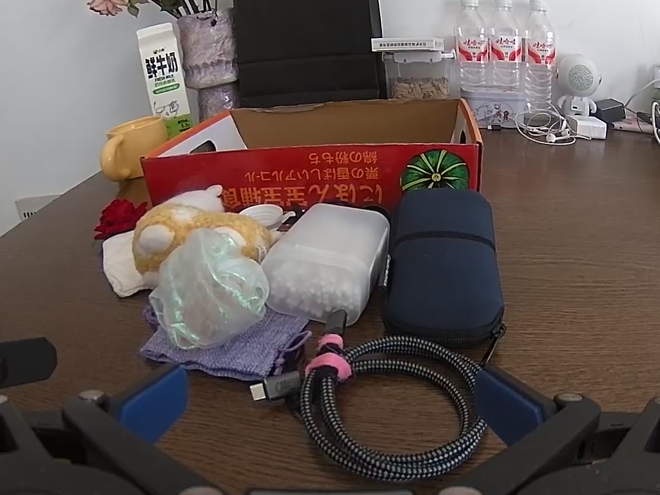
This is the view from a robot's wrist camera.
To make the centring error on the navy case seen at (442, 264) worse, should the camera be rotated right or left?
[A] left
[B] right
A
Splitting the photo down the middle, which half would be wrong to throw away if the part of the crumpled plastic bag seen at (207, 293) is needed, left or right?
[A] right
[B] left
B
